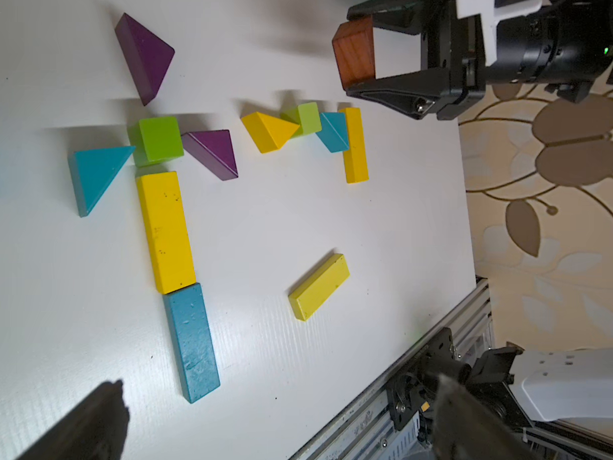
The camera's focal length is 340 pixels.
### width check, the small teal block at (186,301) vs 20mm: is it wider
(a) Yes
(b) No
(a) Yes

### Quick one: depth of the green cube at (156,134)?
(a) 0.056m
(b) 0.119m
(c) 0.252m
(c) 0.252m

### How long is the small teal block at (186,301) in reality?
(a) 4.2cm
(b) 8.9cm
(b) 8.9cm

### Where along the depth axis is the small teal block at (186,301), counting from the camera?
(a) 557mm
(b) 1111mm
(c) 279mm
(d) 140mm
(c) 279mm

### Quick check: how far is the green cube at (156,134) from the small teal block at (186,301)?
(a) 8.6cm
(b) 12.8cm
(b) 12.8cm

